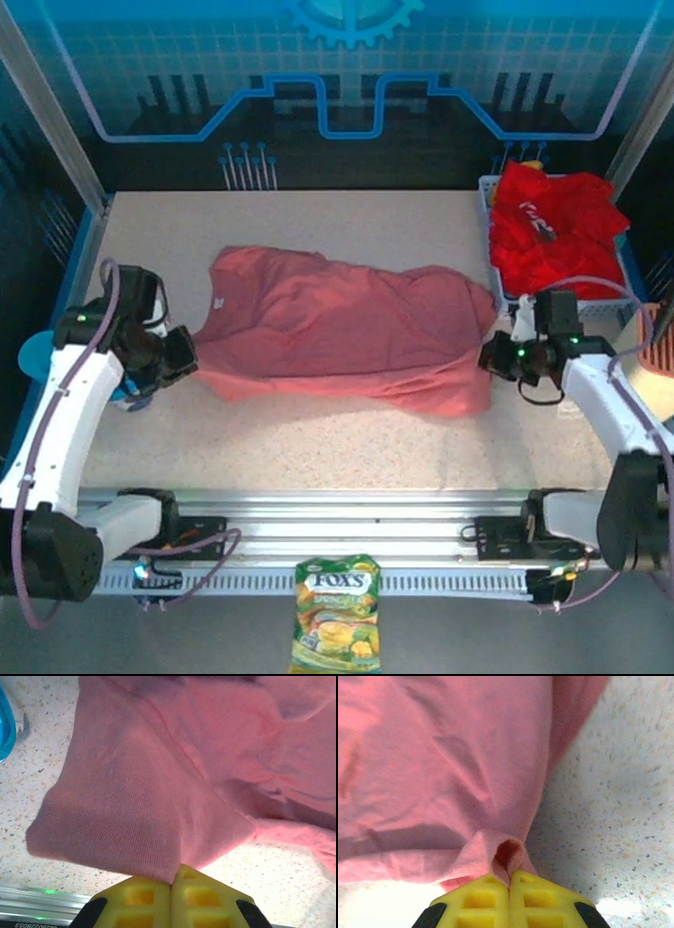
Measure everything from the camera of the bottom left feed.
**what is distance between the shirt at <157, 781> and pixel <22, 895>
In centimetres, please. Format: JSON**
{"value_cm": 23.7}

**Now determine: pixel <51, 685> or the shirt at <157, 781>, which is farther from the camera? Format: JSON**
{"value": "pixel <51, 685>"}

**Is distance camera to pixel <283, 853> smaller than 17cm? Format: JSON**
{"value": false}

**pixel <19, 831> further from lens than pixel <68, 830>
Format: JSON**
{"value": true}

